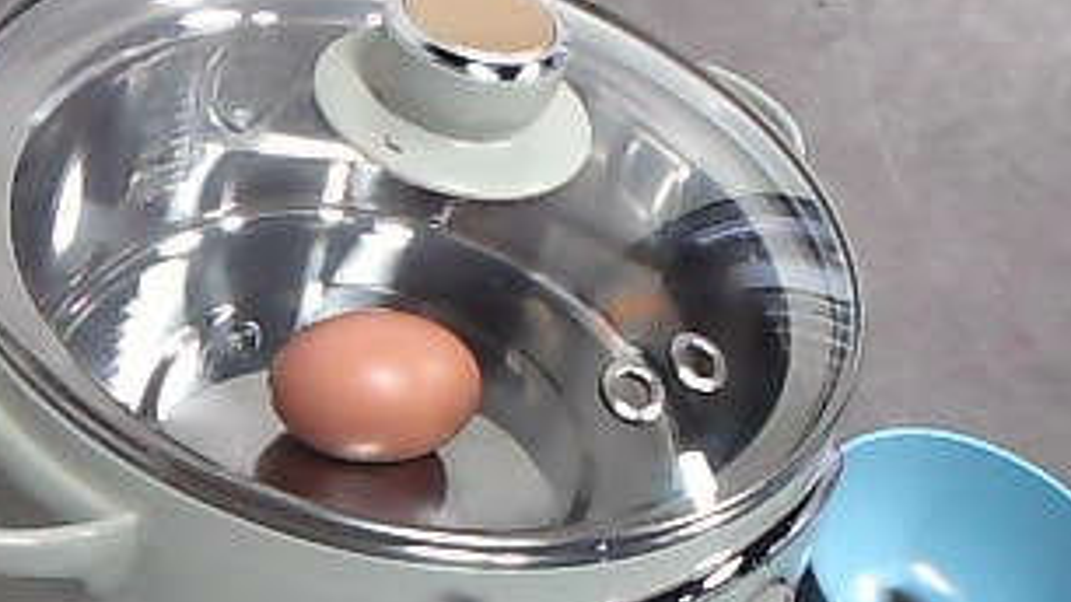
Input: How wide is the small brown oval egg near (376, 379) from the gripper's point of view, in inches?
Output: 2.4 inches.
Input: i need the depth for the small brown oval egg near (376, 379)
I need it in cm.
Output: 45.9 centimetres.
